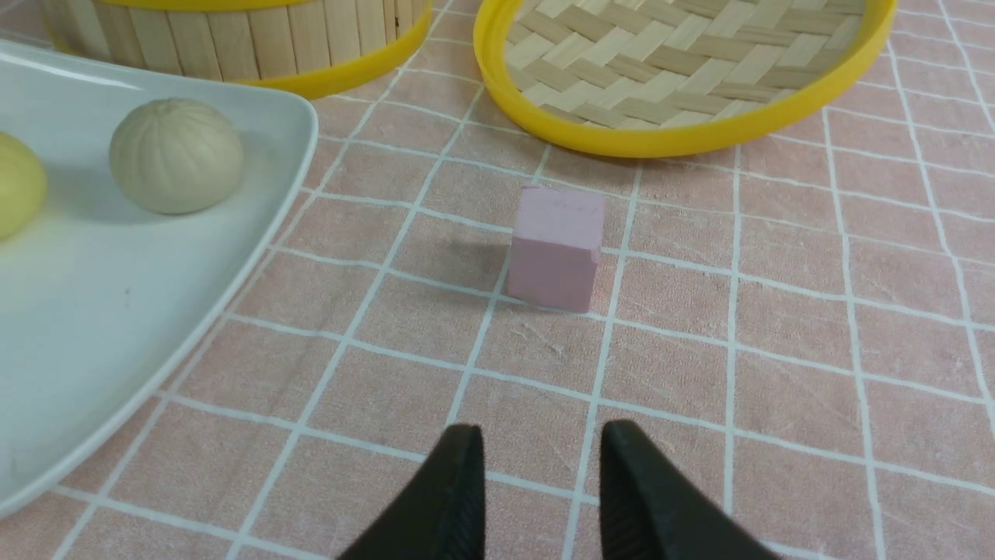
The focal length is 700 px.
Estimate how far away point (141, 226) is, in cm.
29.8
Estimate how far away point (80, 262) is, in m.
0.281
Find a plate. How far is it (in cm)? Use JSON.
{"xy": [122, 277], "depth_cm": 27.7}
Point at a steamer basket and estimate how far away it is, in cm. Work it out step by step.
Location: (308, 47)
Endpoints: (59, 49), (416, 49)
Span in pixels = 416 - 59 = 357 px
True span ≈ 19.0 cm
Depth = focal length · true span / span in pixels = 700 · 19.0 / 357 = 37.3 cm
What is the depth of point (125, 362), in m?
0.248
